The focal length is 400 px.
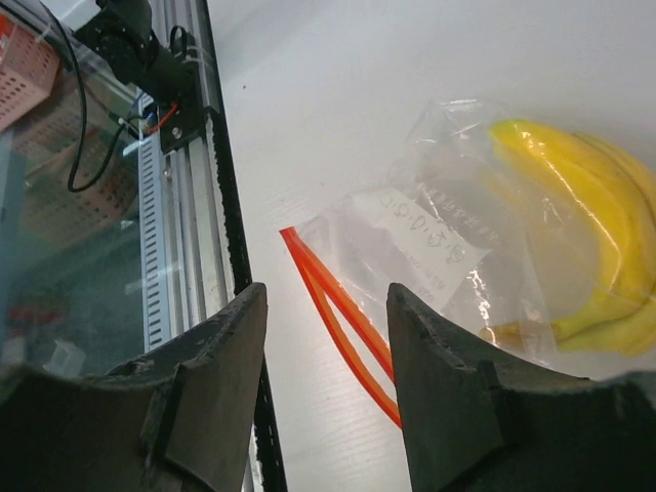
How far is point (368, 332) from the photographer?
0.233m

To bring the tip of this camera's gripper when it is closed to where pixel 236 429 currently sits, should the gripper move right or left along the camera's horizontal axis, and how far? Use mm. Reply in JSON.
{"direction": "left", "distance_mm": 21}

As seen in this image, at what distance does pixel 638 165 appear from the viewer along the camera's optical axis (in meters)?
0.233

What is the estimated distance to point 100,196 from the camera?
0.578m

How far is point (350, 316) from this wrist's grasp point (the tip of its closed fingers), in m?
0.098

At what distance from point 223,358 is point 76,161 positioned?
688 millimetres

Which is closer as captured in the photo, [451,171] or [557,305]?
[557,305]

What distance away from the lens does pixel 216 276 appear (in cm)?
42.8

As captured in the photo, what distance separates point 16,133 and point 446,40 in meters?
0.819

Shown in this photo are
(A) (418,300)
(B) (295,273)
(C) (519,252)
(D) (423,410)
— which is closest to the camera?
(D) (423,410)

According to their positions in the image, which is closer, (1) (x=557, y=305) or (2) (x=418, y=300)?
(2) (x=418, y=300)

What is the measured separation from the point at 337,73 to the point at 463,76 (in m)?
0.141

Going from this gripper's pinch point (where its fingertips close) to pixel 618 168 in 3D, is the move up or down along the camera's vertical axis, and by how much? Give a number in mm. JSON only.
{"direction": "up", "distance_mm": 62}

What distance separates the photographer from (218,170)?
483mm

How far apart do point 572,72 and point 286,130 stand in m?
0.279

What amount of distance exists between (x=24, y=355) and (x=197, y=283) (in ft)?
1.023

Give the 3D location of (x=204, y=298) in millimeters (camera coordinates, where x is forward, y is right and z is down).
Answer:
(431, -137, 57)

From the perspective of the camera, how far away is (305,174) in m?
0.419

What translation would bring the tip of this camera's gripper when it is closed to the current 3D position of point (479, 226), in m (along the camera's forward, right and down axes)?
(0.085, 0.088, -0.028)

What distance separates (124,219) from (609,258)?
0.534 meters

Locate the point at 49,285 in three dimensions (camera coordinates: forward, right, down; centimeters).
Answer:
(56.8, -40.4, 5.7)

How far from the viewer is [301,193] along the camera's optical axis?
0.413 m

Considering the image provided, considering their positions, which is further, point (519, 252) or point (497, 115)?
point (497, 115)

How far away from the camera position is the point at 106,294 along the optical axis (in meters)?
0.502

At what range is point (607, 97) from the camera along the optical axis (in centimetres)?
30.9

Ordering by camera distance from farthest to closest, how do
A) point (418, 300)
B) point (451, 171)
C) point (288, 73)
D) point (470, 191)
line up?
point (288, 73), point (451, 171), point (470, 191), point (418, 300)

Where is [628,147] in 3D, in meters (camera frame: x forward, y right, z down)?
(0.292, 0.219, -0.073)
